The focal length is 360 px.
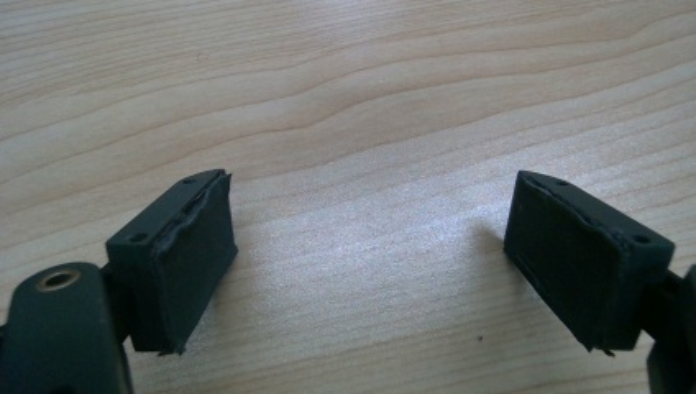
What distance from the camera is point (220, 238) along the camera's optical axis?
0.267 feet

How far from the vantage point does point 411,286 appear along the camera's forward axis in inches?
3.81

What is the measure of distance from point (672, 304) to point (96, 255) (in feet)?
0.42

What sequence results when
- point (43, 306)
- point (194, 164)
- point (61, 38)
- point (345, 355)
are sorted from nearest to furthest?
point (43, 306) < point (345, 355) < point (194, 164) < point (61, 38)

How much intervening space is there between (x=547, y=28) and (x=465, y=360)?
130 millimetres

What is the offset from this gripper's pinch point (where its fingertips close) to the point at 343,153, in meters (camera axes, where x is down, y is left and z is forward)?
(-0.020, 0.011, 0.002)

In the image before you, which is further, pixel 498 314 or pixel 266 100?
pixel 266 100

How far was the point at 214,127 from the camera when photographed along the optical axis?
11.8 cm

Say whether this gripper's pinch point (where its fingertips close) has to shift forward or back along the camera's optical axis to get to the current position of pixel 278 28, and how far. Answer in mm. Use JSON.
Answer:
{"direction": "forward", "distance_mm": 26}

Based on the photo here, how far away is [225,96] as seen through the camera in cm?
12.4

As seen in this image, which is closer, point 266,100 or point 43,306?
point 43,306

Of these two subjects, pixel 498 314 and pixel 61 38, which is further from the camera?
pixel 61 38

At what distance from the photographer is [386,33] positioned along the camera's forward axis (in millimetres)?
138

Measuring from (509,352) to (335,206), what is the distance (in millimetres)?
60

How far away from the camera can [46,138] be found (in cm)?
11.5

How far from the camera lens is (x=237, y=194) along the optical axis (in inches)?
4.24

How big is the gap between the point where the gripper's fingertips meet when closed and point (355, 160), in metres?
0.02

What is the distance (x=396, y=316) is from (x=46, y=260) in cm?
9.8

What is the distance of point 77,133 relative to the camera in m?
0.12

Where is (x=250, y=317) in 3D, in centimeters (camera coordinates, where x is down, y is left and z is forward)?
(3.2, 2.5, 9.3)

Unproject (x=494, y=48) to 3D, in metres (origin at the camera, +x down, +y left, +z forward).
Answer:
(-0.057, -0.057, 0.135)

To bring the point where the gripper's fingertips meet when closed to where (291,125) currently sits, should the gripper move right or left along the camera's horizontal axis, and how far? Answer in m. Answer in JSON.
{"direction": "left", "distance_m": 0.029}

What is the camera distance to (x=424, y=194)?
10.9 centimetres

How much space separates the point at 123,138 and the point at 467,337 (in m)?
0.12

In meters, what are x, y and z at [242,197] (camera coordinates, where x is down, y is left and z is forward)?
(0.000, 0.031, 0.107)

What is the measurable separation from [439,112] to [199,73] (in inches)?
3.41

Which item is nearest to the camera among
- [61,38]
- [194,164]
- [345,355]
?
[345,355]
